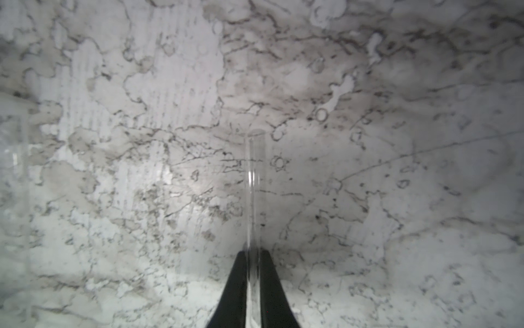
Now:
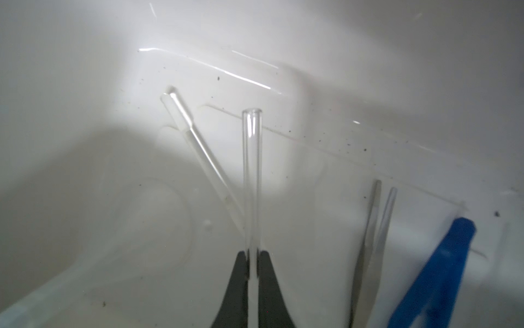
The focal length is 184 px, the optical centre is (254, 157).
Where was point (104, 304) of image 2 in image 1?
out of view
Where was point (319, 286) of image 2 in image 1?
out of view
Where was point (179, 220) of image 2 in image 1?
out of view
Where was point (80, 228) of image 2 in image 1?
out of view
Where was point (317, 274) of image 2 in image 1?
out of view
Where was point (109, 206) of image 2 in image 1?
out of view
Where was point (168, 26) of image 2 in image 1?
out of view
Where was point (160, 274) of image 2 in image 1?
out of view
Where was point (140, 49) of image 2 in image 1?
out of view
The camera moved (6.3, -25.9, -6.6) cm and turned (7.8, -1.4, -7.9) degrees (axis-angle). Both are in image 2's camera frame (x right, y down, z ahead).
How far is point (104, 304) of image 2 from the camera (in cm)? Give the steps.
Same point in image 1: out of view, so can't triangulate
Estimated depth ≈ 14.0 cm
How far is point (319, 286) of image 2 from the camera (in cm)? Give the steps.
Same point in image 1: out of view, so can't triangulate
Estimated depth ≈ 12.1 cm
